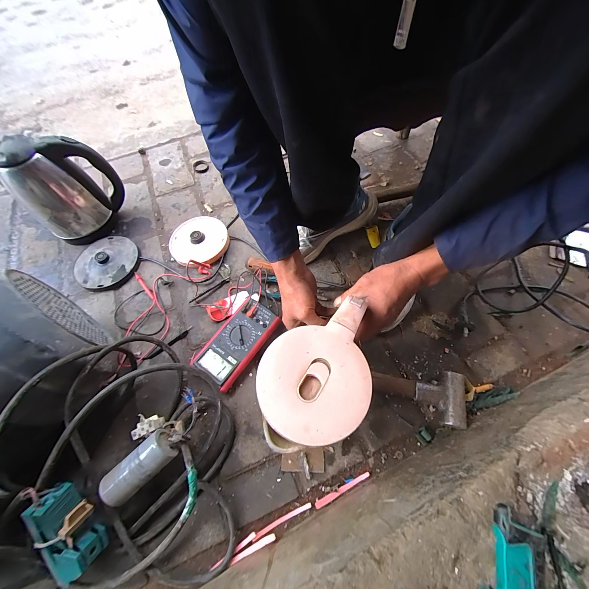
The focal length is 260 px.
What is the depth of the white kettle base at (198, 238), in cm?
62.8
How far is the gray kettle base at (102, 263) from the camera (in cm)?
61.5
